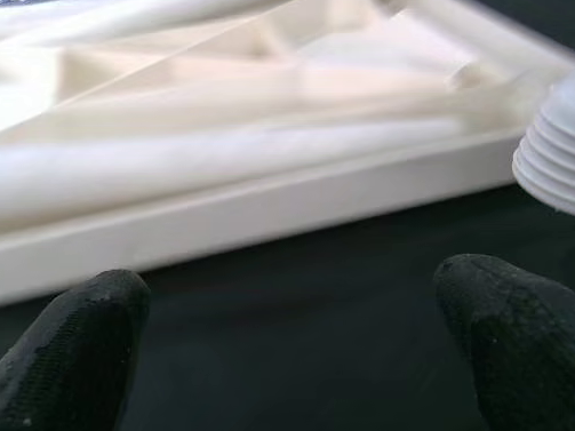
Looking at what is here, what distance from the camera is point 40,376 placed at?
0.06m

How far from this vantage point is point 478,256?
3.69 inches

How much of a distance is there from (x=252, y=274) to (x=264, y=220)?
0.03 meters

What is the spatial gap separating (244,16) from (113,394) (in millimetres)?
359

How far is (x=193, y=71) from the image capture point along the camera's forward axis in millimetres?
282

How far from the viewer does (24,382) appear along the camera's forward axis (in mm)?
59

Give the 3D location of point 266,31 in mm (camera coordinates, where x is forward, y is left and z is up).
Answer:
(342, 15, 133)

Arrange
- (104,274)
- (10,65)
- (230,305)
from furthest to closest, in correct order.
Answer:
1. (10,65)
2. (230,305)
3. (104,274)

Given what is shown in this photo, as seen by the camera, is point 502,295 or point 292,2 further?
point 292,2

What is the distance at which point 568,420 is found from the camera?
2.41 inches

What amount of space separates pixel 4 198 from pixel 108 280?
0.429ft

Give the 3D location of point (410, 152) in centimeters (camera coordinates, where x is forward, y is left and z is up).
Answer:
(21.5, -5.5, 2.8)

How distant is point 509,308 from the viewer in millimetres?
75

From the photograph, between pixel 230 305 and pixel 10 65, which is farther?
pixel 10 65

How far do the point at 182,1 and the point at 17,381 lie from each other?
355 mm

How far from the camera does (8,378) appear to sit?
0.06 meters

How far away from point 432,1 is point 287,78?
17.4 cm

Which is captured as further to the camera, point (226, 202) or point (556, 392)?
point (226, 202)

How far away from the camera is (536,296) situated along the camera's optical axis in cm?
7.3

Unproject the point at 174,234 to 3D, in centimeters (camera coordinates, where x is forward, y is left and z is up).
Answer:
(19.9, 4.9, -0.8)

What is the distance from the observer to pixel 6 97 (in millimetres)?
296

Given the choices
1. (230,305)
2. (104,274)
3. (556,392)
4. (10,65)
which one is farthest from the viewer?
(10,65)

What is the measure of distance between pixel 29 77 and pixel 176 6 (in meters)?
0.12
